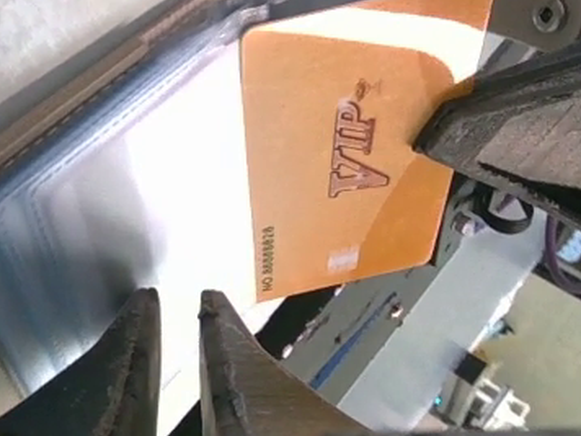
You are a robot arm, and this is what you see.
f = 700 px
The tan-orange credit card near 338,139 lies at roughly 16.2 cm from the camera.
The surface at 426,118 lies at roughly 16.8 cm from the camera.
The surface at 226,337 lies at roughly 11.1 cm from the camera.
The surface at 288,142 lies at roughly 15.6 cm from the camera.
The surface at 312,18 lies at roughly 13.8 cm from the camera.
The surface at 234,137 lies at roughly 14.6 cm from the camera.
